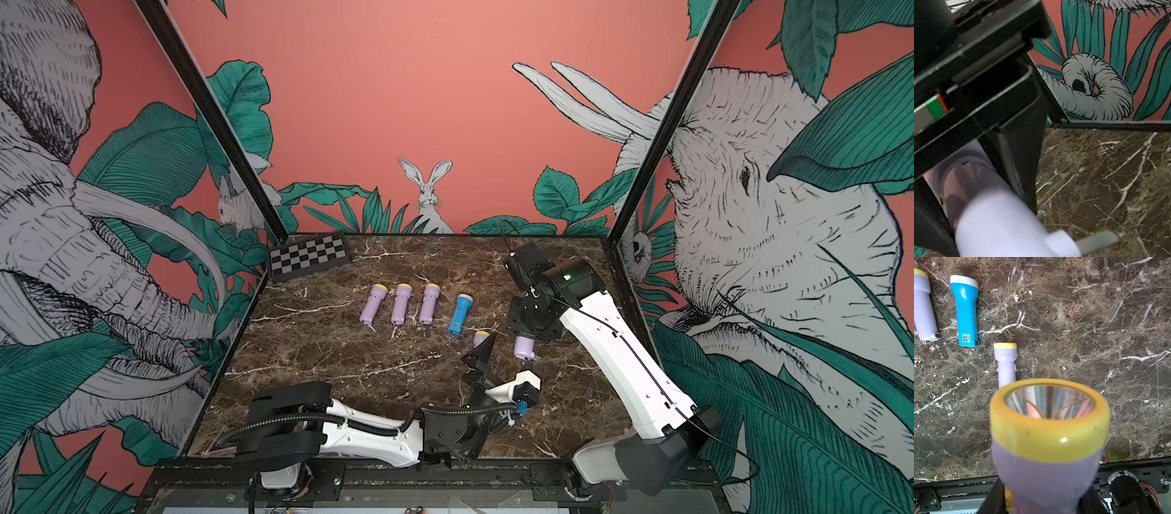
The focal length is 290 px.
Of the two, point 952,25 and point 1118,40, which is closest to the camera?
Point 952,25
Tell me which of point 1123,61 and point 1082,196 sits nearer to the lens.
Point 1082,196
Distance of point 1139,42 from the lens?
597 mm
What's the distance to point 1113,140 from the camera position?
628 mm
please estimate depth for point 1080,150
658 mm
